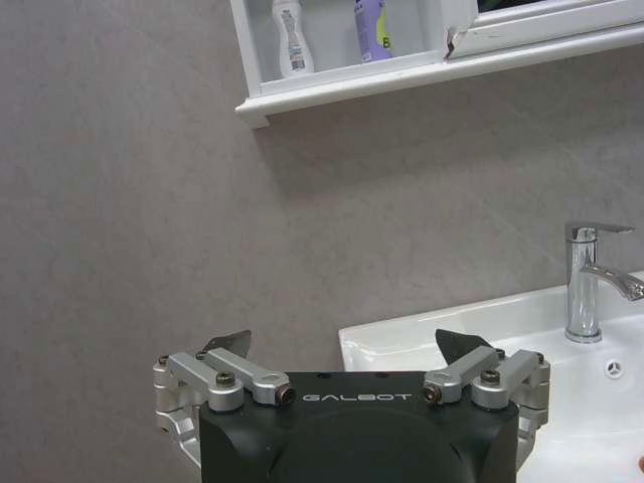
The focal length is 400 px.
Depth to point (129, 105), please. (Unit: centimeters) 62.9
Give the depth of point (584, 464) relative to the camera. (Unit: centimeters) 53.6
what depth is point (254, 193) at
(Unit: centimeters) 65.5
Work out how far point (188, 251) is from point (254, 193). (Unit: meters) 0.148
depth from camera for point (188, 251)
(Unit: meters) 0.666
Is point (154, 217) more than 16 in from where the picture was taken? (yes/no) Yes.
